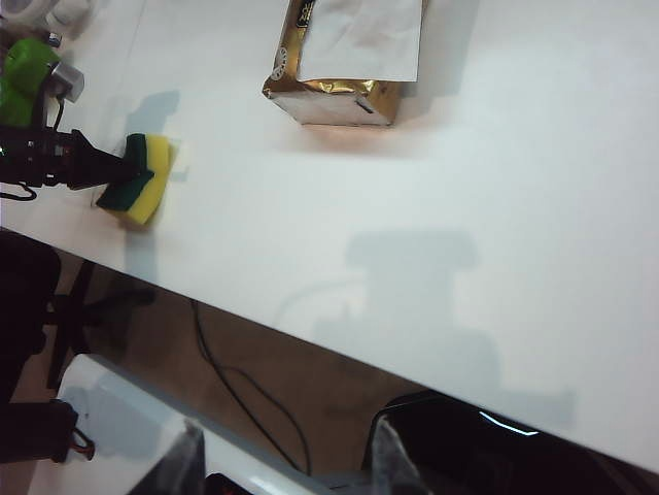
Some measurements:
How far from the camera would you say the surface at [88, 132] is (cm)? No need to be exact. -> 66 cm
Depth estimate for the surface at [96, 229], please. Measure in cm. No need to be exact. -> 60 cm
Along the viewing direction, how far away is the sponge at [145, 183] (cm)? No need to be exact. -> 52 cm
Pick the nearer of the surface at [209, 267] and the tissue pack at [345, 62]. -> the tissue pack at [345, 62]
